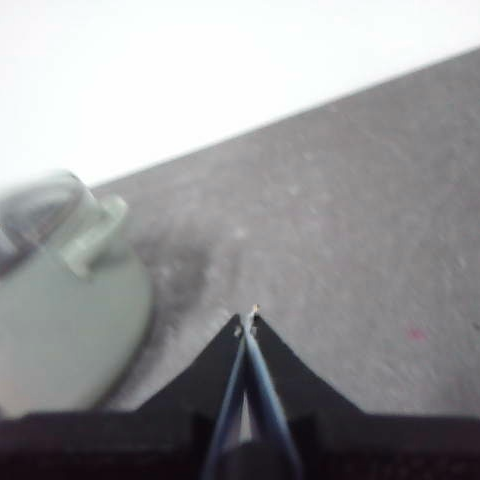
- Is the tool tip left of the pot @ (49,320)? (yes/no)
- no
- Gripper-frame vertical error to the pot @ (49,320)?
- 9.1 cm down
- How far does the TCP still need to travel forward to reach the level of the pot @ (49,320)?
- about 15.2 cm
